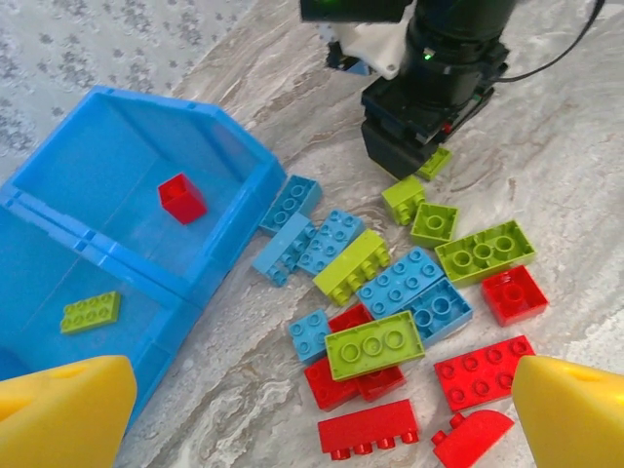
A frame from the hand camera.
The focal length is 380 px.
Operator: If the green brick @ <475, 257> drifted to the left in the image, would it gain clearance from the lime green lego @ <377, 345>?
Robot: No
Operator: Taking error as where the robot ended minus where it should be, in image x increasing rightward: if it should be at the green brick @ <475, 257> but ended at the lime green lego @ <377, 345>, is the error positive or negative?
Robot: Negative
